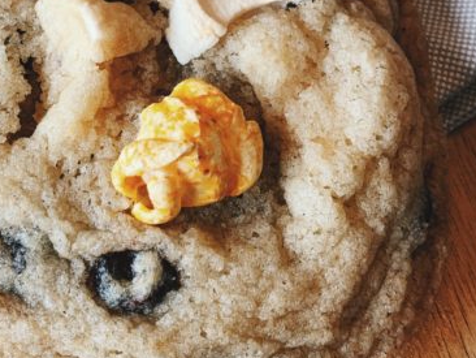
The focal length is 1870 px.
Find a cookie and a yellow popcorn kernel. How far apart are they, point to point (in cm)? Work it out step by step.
Cookie: pixel (148, 142), depth ~ 26.6 cm
Yellow popcorn kernel: pixel (189, 154), depth ~ 26.4 cm
Difference across the image ~ 0.6 cm
Depth difference = 26.6 - 26.4 = 0.2 cm
Straight-line distance = sqrt(difference across the image**2 + depth difference**2) = sqrt(0.6**2 + 0.2**2) = 0.6 cm
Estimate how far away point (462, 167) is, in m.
0.312
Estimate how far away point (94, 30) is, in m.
0.270
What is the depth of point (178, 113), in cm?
26.6
